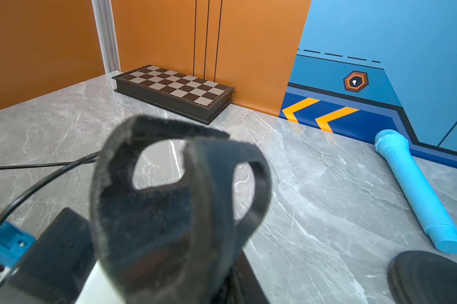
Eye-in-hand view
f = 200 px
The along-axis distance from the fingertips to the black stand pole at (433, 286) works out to 2.4 in.
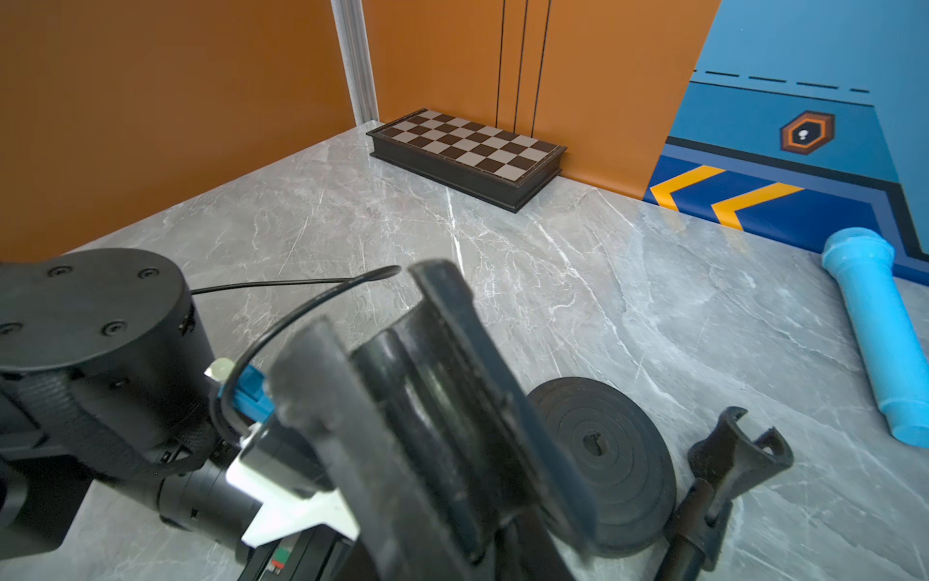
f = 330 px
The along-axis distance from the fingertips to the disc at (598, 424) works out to 4.3 in.
